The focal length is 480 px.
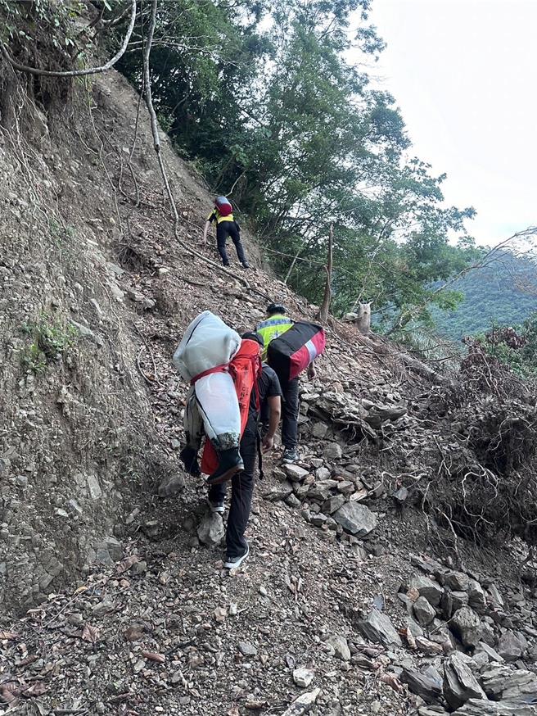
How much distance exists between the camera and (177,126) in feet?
40.1

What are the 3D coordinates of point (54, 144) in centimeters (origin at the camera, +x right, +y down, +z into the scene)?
(-248, -247, 555)

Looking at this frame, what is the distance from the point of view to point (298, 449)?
186 inches

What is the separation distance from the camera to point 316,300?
13625 millimetres

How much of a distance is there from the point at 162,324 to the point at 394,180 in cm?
1093

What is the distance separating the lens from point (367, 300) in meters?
13.2

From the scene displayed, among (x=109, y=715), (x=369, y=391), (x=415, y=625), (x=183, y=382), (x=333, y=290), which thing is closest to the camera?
(x=109, y=715)

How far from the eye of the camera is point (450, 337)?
8672 millimetres

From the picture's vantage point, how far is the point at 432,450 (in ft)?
16.3

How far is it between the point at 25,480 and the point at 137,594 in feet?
3.13

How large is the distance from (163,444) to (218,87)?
10.2 meters

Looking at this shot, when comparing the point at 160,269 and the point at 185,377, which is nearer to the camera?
the point at 185,377

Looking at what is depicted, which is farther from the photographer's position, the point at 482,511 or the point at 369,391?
the point at 369,391

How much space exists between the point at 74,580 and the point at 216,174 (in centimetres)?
1088

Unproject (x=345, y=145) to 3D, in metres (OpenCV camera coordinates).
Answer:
(2.11, -5.79, 13.03)

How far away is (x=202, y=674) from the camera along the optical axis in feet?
8.30

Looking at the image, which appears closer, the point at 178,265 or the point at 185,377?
the point at 185,377

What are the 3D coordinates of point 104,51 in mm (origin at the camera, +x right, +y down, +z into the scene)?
(-2727, -5093, 7945)

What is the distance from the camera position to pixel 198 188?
33.9ft

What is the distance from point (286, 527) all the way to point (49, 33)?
501cm

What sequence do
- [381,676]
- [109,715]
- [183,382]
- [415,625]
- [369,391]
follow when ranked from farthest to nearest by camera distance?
[369,391], [183,382], [415,625], [381,676], [109,715]

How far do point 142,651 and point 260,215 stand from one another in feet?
37.3

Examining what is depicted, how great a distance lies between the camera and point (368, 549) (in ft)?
13.4
